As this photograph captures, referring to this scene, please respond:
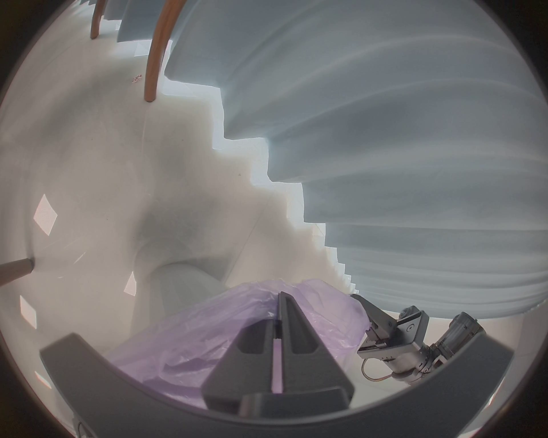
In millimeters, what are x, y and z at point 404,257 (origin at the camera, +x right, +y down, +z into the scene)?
(565, 168, 495)

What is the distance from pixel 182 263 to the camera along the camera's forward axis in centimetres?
28.1

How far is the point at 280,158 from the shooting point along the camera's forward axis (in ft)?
1.101

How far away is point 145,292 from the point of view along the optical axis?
213 mm

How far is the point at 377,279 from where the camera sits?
72.7cm

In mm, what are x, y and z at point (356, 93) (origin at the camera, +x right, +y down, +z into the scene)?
(145, -217, 186)

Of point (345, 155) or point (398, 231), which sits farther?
point (398, 231)

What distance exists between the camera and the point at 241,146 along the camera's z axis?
1.285ft

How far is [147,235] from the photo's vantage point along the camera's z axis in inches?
9.15

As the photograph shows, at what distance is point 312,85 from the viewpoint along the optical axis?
170 mm

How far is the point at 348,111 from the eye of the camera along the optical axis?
21.2 centimetres

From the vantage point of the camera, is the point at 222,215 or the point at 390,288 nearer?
the point at 222,215

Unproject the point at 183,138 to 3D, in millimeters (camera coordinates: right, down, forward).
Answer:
(-203, -180, 276)

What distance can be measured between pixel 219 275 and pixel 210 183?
0.758ft

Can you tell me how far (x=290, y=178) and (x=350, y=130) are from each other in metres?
0.189

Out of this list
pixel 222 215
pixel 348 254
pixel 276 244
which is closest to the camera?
pixel 222 215

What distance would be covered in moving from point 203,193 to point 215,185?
0.128 feet

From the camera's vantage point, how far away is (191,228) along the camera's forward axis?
0.987 ft

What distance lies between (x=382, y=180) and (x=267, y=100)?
1.033ft

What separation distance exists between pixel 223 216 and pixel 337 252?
2.034 ft

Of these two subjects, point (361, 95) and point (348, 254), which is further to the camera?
point (348, 254)

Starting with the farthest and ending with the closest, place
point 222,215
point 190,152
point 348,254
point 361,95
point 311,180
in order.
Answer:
point 348,254 > point 311,180 > point 222,215 > point 190,152 > point 361,95

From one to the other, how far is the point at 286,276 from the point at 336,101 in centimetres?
54.9
